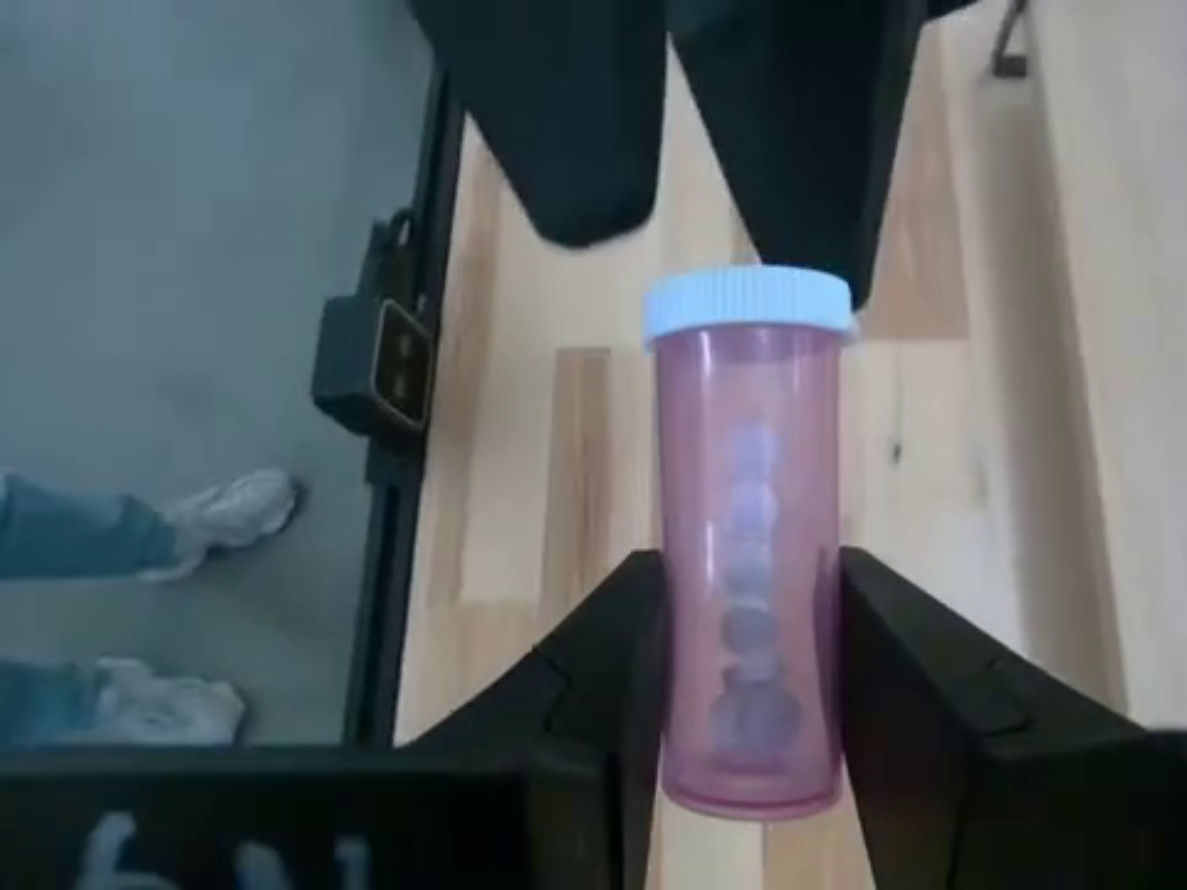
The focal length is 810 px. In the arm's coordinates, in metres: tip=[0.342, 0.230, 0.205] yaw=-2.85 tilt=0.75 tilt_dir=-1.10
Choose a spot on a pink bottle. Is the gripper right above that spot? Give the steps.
Pink bottle: pixel (748, 545)
Where the gripper would land: (741, 585)
Error right in the picture ≈ 0.002 m
Error up in the picture ≈ 0.001 m
Picture right, in the arm's axes = (cos(yaw), sin(yaw)) = (cos(-2.85), sin(-2.85)) = (-0.958, -0.287)
Picture up, in the arm's axes = (-sin(yaw), cos(yaw)) = (0.287, -0.958)
Move = error right × picture right + error up × picture up = 0.002 × (-0.958, -0.287) + 0.001 × (0.287, -0.958) = (-0.002, -0.002) m
Target = tip + move = (0.342, 0.230) + (-0.002, -0.002) = (0.340, 0.228) m
Distance to move = √((-0.002)² + (-0.002)²) = 0.003 m
Lined up (within 0.02 m)? 0.003 < 0.02, so yes
